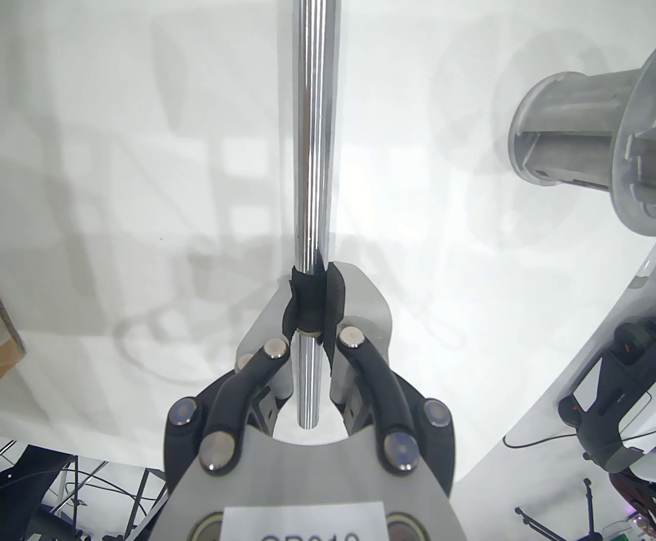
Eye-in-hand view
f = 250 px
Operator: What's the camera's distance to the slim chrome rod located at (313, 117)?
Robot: ~0.08 meters
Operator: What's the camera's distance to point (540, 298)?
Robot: ~0.14 meters
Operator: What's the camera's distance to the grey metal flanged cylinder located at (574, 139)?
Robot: ~0.08 meters
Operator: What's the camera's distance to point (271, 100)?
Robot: ~0.10 meters
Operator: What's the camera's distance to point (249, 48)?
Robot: ~0.09 meters
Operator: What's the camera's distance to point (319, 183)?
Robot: ~0.09 meters
